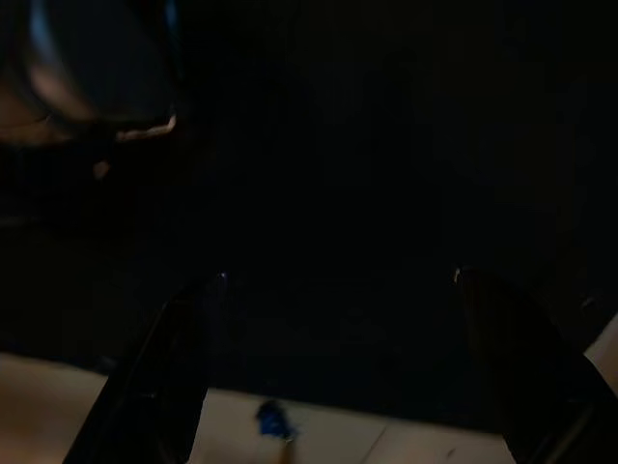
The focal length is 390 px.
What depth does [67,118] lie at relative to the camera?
0.492 ft

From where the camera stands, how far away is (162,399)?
0.217 feet

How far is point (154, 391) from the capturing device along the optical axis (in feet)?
0.213

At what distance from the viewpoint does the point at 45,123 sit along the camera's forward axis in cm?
15.1

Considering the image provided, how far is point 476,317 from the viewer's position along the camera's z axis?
0.090 m

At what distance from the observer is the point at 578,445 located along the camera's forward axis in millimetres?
61

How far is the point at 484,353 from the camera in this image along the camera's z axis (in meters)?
0.085

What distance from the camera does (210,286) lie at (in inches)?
3.64

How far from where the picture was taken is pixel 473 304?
93 millimetres
